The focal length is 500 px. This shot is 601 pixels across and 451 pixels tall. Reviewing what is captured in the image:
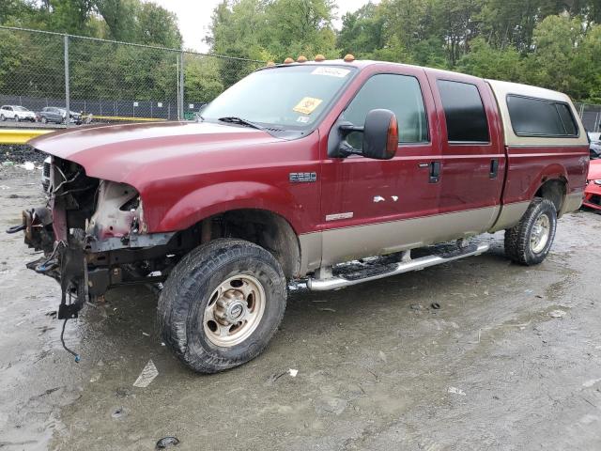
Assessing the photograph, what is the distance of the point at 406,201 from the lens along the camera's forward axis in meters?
4.17

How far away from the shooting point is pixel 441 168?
439 cm

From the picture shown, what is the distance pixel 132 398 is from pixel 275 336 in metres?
1.23

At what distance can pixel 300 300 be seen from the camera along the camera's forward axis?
4.71m

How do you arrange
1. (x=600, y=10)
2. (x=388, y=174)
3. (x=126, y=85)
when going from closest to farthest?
(x=388, y=174) → (x=126, y=85) → (x=600, y=10)

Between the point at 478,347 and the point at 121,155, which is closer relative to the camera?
the point at 121,155

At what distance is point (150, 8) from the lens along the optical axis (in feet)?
211

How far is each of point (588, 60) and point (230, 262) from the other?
164ft

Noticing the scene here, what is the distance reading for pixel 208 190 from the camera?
117 inches

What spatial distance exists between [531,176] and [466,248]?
1.24 meters

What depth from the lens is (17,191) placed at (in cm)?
900

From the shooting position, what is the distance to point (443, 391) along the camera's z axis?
126 inches

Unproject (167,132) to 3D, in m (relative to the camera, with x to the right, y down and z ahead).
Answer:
(-0.89, -0.62, 3.34)

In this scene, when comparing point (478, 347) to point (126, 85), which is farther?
point (126, 85)

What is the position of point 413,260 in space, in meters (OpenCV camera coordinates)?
(1.03, 0.32, 4.51)

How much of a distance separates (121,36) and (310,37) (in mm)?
23029

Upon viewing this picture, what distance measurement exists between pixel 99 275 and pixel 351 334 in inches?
78.3

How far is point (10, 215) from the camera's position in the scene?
7.18 metres

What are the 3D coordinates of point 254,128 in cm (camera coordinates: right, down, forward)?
(-34, -72, 369)

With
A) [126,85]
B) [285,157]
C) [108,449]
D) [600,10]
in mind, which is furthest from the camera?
[600,10]

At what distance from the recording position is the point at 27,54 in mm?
11000

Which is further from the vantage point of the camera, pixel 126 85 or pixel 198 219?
pixel 126 85

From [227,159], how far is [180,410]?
4.98 feet
